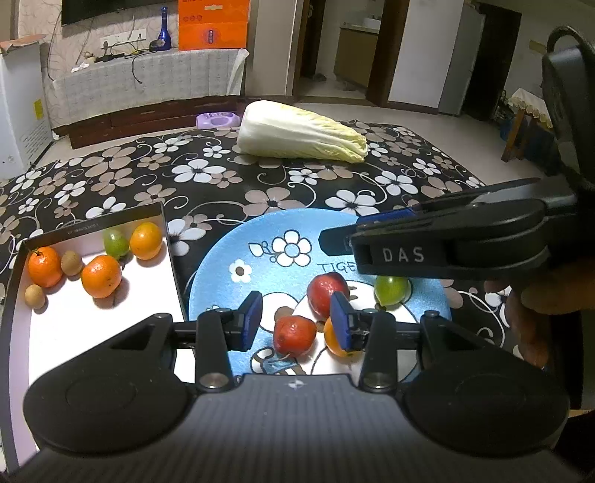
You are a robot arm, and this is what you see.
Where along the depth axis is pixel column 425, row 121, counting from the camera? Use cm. 245.3
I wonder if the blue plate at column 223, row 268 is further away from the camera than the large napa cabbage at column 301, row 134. No.
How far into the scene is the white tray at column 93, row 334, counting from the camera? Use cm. 17.6
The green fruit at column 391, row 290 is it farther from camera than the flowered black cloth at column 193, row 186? No.
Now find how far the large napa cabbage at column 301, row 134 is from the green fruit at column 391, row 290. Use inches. 10.4
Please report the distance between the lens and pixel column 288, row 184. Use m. 0.376
